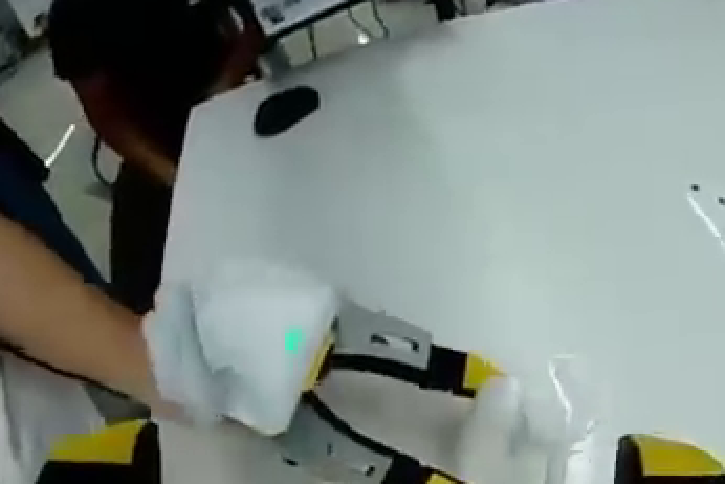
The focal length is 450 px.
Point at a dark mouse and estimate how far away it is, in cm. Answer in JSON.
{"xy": [283, 110], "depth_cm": 58.8}
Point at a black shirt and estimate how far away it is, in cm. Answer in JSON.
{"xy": [149, 32], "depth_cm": 70.9}
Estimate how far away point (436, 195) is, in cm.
44.9
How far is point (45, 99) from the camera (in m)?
3.237
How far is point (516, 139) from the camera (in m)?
0.477
